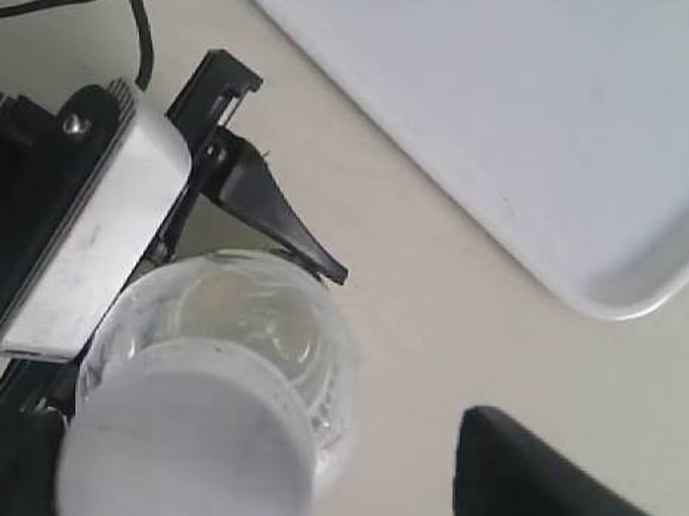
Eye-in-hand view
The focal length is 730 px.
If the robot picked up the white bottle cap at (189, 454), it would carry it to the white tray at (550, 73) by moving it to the right in the frame.
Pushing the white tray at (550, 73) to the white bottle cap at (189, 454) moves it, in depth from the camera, closer
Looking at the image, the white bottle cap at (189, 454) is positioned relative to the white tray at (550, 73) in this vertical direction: down.
